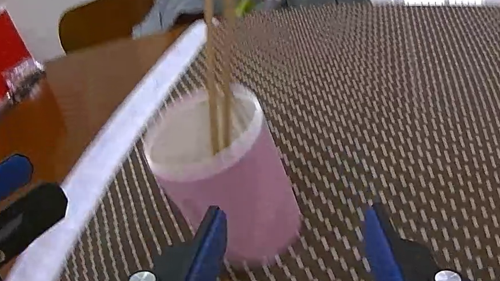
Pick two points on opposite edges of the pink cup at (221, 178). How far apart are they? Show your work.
True size ~ 13.0 cm
Endpoints: (189, 94), (253, 261)
Apparent size = sqrt((253 - 189)**2 + (261 - 94)**2) = 179 px
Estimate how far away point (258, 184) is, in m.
0.212
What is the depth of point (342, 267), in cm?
24.0
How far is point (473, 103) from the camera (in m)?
0.333
